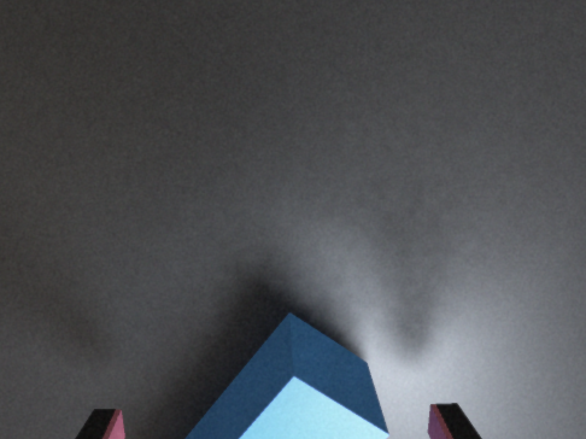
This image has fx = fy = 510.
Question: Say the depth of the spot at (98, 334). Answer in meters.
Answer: ~0.165 m

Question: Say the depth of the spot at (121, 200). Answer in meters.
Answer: ~0.151 m

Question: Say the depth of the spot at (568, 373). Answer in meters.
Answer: ~0.176 m

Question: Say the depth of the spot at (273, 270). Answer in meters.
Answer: ~0.160 m

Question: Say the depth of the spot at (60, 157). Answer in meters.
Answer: ~0.146 m

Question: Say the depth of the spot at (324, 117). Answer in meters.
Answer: ~0.146 m

